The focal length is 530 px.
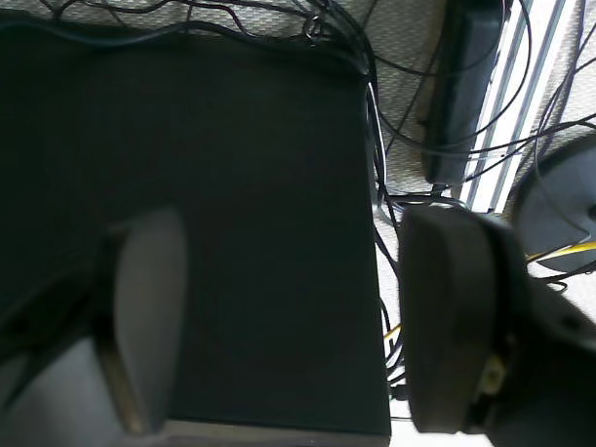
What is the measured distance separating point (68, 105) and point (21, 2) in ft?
0.82

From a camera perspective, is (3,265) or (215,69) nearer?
(3,265)

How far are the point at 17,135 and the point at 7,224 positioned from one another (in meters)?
0.11

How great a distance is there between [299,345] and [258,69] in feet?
1.17

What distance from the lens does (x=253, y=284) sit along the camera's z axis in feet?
1.01

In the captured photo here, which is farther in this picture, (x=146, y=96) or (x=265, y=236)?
(x=146, y=96)

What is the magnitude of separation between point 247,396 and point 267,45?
44.8 centimetres

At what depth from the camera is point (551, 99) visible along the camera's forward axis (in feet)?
2.17

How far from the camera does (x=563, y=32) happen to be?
603 millimetres

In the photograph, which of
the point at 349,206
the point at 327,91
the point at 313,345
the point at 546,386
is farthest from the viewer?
the point at 327,91

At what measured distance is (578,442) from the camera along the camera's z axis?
0.07 meters

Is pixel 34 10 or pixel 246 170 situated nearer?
pixel 246 170

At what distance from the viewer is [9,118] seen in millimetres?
434

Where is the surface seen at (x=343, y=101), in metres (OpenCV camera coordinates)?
(0.044, -0.115, 0.520)

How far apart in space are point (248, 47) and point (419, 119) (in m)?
0.23

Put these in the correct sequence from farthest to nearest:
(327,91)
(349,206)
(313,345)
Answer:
1. (327,91)
2. (349,206)
3. (313,345)

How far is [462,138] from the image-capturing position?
0.65 metres

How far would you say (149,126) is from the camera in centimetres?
44.3

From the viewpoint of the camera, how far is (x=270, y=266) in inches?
12.69

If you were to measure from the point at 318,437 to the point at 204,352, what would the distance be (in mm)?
71

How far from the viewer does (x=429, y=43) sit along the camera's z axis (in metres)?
0.62

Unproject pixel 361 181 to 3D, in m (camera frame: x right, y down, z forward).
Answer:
(0.049, -0.032, 0.411)

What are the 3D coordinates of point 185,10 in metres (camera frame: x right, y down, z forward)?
(-0.124, -0.235, 0.617)
